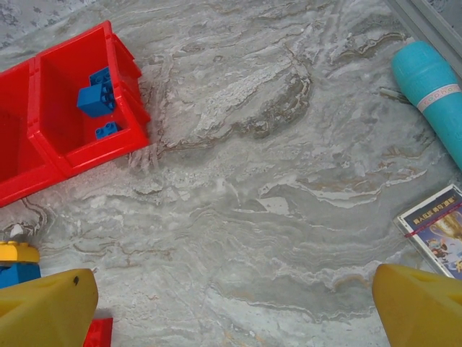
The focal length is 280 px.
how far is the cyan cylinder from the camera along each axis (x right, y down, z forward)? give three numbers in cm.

(19.3, -9.5, 27.7)

